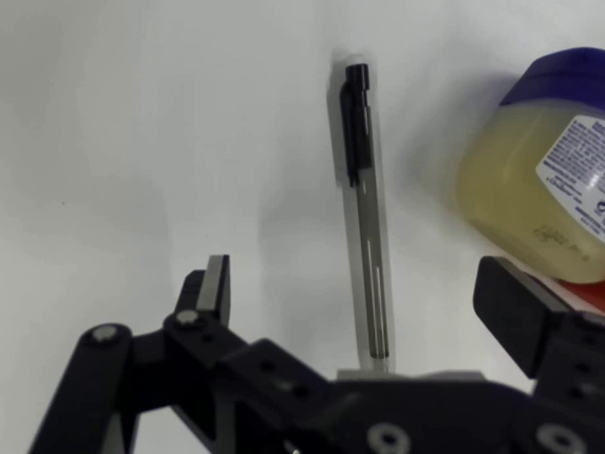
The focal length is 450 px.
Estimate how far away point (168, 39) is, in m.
0.166
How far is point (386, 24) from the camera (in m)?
0.176
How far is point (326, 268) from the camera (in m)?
0.188
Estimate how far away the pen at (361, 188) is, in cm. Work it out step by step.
Actual size ~ 12.4 cm
Edges: (352, 64), (375, 359)
Size in the image = sqrt((375 - 352)**2 + (359 - 64)**2) = 296 px
Distance from the camera = focal length * actual size / size in the image = 450 * 12.4 / 296 = 18.9 cm
